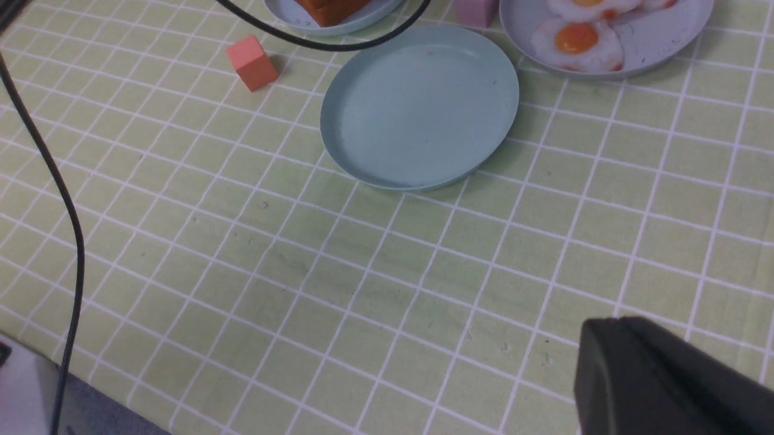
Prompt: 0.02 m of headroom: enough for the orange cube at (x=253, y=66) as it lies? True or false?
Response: false

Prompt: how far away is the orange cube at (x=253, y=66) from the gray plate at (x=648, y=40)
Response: about 0.382 m

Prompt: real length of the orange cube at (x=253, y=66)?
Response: about 0.052 m

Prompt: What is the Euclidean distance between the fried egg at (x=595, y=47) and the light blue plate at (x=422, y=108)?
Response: about 0.165 m

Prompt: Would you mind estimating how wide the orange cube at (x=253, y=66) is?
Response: about 0.036 m

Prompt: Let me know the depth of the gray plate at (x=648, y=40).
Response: about 0.492 m

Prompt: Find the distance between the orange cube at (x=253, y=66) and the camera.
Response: about 0.572 m

